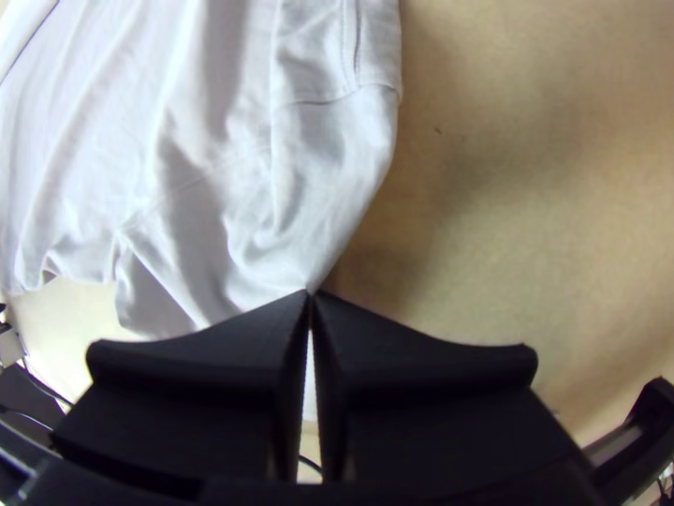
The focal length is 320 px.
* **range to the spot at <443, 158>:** 13.7 centimeters
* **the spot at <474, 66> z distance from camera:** 12.0 centimeters
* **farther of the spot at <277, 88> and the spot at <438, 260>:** the spot at <438, 260>
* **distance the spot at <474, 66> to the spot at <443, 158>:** 4.8 centimeters
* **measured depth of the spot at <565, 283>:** 14.2 centimeters
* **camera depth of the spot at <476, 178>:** 13.7 centimeters
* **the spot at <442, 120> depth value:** 13.2 centimeters
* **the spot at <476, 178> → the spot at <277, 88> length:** 10.0 centimeters
